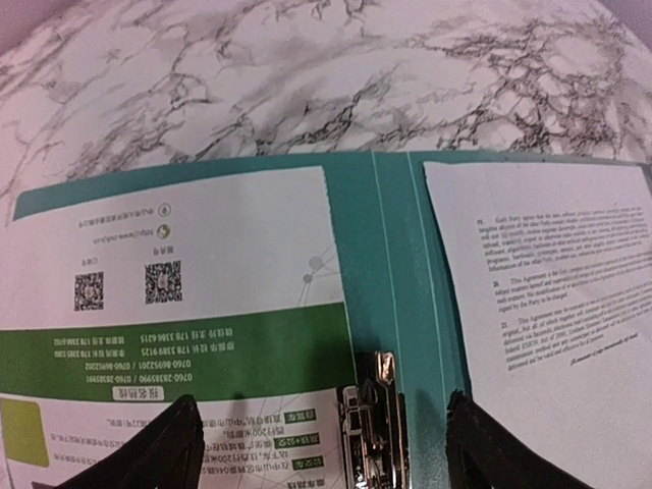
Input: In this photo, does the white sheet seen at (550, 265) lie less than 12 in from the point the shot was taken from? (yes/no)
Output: yes
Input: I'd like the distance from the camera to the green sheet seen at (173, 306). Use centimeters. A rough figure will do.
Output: 16 cm
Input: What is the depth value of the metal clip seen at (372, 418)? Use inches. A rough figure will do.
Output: 5 in
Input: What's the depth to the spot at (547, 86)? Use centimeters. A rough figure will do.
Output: 22 cm
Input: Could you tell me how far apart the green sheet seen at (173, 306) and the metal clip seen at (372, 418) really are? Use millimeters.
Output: 106 mm
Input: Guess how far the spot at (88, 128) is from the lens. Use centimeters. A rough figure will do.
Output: 19 cm
